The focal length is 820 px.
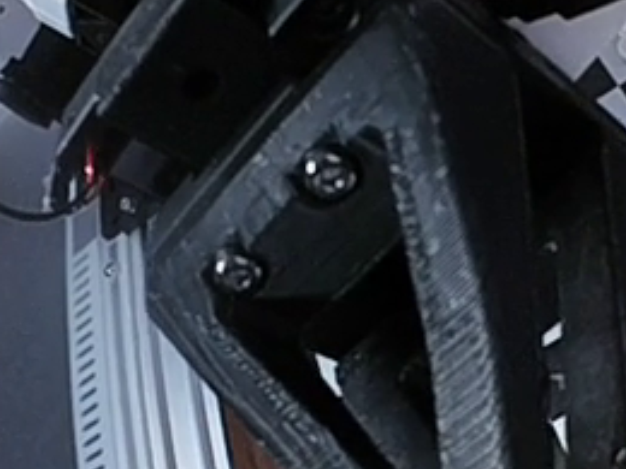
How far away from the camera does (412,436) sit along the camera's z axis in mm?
130

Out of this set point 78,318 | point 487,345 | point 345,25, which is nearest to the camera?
point 487,345

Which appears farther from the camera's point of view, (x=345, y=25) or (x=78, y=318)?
(x=78, y=318)

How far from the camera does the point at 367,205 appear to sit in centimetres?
11.2

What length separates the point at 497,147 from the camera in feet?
0.32

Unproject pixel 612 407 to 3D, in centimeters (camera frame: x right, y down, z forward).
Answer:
(3.9, 2.3, 10.0)

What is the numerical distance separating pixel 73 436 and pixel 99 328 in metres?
0.07

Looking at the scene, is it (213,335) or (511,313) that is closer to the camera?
(511,313)

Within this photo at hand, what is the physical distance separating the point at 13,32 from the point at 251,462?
29.6 cm

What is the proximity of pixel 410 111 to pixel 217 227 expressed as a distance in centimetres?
3.6

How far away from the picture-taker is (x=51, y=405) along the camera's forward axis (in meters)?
0.55

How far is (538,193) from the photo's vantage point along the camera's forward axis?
128mm

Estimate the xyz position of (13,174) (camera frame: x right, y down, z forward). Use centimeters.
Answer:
(-27.8, -5.5, 72.4)

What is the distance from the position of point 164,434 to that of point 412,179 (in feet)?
1.33

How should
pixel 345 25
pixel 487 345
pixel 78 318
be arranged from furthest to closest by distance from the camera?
pixel 78 318
pixel 345 25
pixel 487 345

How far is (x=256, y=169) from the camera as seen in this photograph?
115 millimetres

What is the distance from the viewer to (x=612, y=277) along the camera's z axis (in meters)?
0.11

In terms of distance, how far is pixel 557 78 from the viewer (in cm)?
12.5

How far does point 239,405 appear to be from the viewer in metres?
0.11

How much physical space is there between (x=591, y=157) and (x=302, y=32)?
1.95 inches

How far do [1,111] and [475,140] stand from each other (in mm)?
800

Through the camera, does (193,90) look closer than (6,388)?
Yes

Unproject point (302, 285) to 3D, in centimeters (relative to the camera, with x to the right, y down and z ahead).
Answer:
(-0.2, 0.7, 12.0)
